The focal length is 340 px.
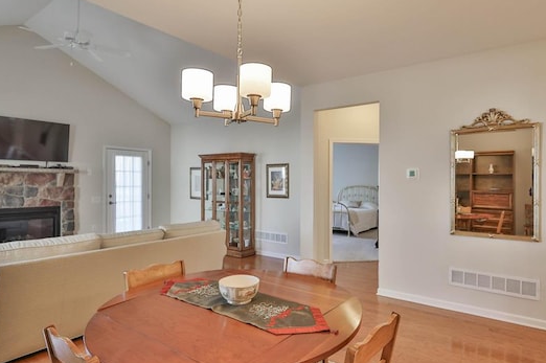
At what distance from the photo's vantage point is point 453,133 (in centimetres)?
326

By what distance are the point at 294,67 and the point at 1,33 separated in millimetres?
4791

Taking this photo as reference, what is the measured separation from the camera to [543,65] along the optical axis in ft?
9.18

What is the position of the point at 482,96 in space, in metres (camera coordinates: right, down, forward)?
(2.02, -0.82, 3.11)

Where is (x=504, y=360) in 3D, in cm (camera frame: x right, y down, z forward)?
(168, 130, 234)

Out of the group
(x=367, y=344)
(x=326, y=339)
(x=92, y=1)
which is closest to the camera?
(x=367, y=344)

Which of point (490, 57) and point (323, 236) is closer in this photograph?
point (490, 57)

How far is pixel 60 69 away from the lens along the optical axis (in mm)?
6110

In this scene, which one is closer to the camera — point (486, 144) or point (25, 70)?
point (486, 144)

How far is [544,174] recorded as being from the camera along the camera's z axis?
2817 mm

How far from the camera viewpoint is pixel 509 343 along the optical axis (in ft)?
8.44

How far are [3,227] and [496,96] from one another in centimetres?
686

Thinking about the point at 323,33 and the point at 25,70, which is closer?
the point at 323,33

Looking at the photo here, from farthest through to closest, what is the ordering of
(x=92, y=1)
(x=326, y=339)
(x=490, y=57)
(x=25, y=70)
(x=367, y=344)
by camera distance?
(x=25, y=70), (x=490, y=57), (x=92, y=1), (x=326, y=339), (x=367, y=344)

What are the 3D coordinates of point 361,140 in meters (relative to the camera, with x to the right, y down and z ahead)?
(1.41, -0.65, 5.27)

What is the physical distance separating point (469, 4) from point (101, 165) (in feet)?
20.9

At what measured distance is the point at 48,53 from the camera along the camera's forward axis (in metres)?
5.97

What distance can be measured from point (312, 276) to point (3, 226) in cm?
552

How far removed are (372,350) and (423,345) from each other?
1863mm

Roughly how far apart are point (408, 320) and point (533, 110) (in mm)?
2210

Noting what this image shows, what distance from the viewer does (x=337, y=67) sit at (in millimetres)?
3701

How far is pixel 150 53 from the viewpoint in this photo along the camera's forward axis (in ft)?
17.5

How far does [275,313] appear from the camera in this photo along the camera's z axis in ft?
4.90
